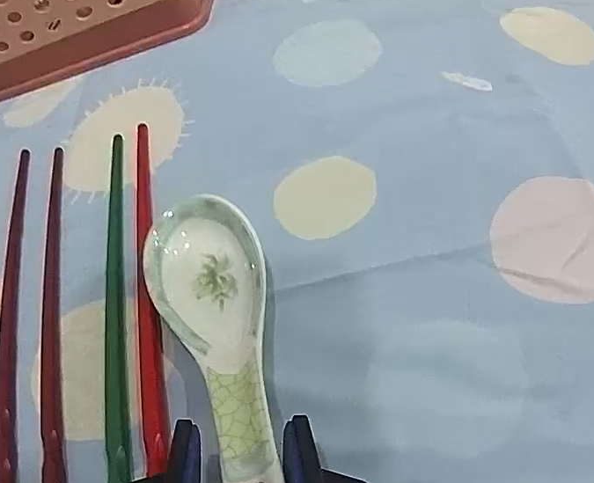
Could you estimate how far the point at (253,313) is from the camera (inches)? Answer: 5.9 in
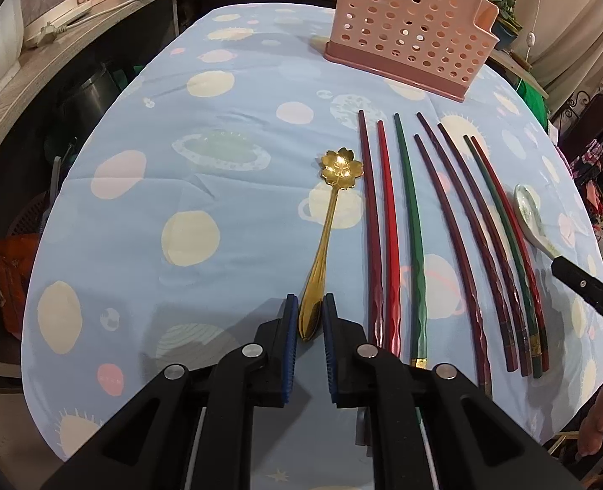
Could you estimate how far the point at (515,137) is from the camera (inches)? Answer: 9.3 in
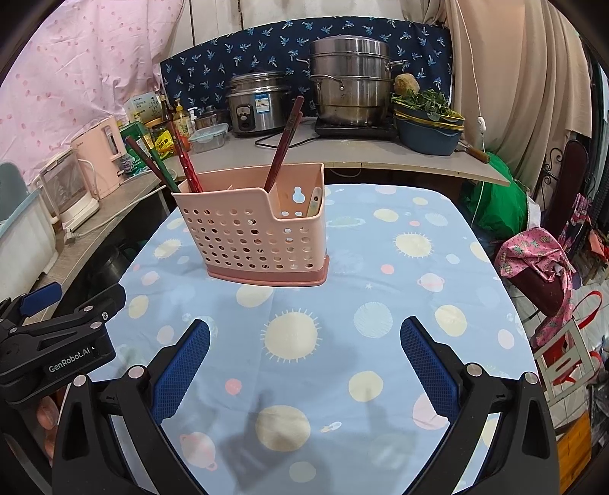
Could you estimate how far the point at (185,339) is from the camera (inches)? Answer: 3.3 in
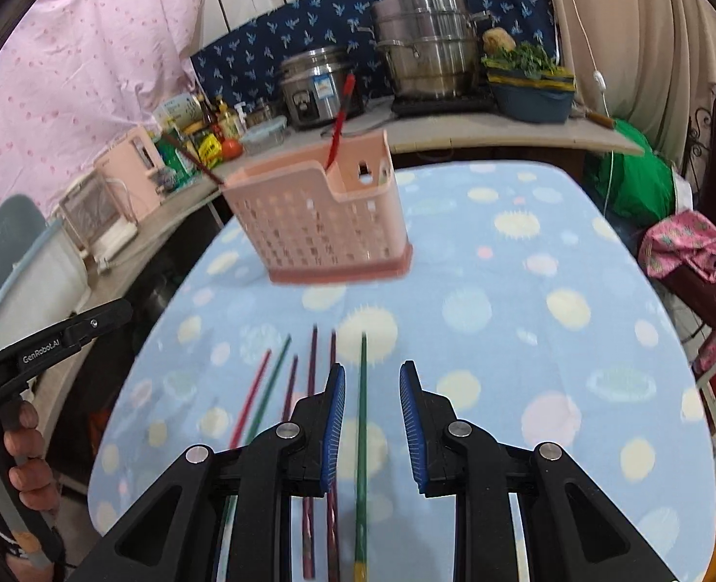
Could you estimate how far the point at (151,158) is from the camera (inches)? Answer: 24.2 in
